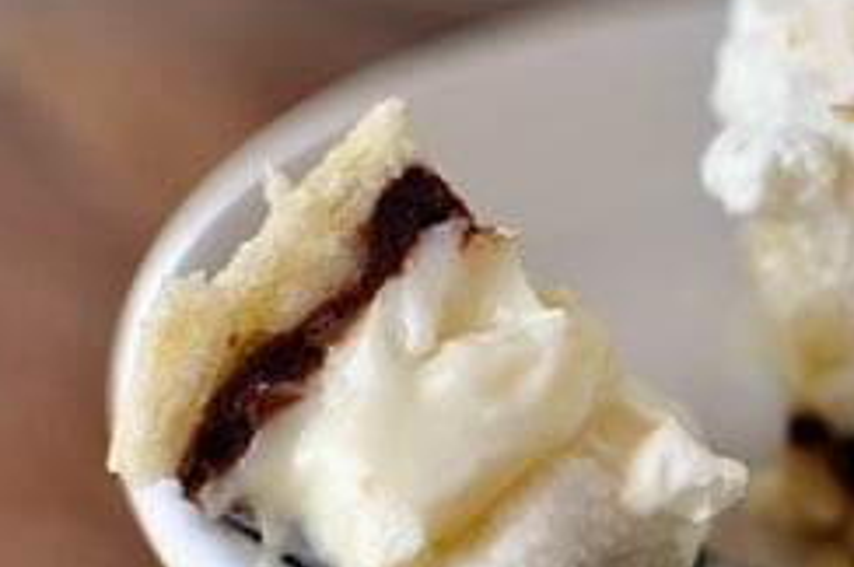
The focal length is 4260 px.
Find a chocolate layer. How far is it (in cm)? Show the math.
Location: (313, 330)
Opposite edges: (183, 491), (442, 180)
Span in pixels = sqrt((442 - 183)**2 + (491 - 180)**2) = 405 px
Real span ~ 2.8 cm
Depth = focal length * real span / span in pixels = 4260 * 2.8 / 405 = 29.5 cm
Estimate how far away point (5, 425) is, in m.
0.36
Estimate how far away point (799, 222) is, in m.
0.33
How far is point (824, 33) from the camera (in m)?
0.32
